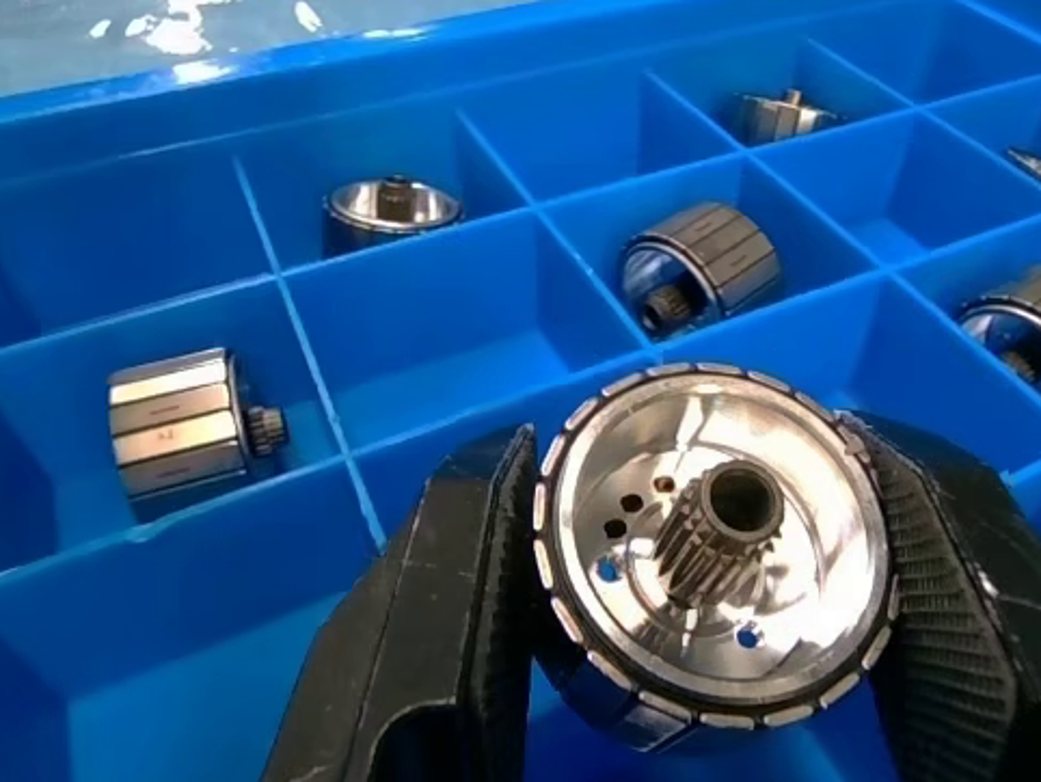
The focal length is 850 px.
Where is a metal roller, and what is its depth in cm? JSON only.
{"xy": [715, 560], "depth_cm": 7.9}
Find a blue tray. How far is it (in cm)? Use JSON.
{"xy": [102, 662], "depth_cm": 13.2}
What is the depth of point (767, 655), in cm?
7.9
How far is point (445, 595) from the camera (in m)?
0.070
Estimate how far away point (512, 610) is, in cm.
7.9
